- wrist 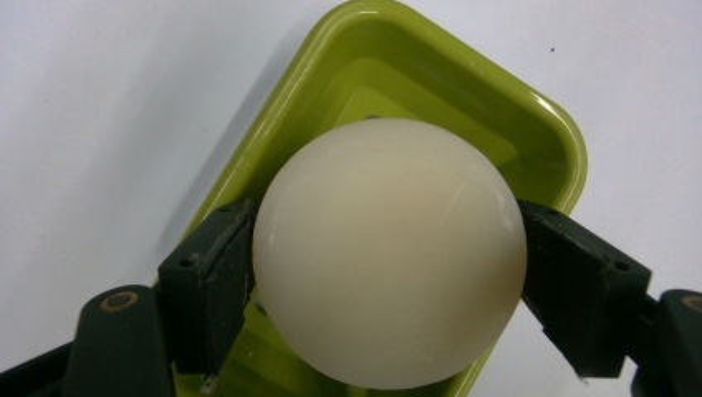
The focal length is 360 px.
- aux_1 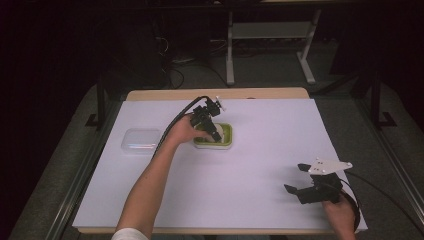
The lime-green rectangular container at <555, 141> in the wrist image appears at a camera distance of 11cm.
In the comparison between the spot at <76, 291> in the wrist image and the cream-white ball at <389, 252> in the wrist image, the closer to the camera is the cream-white ball at <389, 252> in the wrist image.
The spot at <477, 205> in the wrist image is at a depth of 7cm.
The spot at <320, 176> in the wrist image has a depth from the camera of 8cm.
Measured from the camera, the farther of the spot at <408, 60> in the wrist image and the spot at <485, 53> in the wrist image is the spot at <485, 53> in the wrist image.
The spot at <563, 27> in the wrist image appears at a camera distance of 14cm.
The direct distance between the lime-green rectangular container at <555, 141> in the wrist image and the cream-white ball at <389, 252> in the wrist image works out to 7cm.
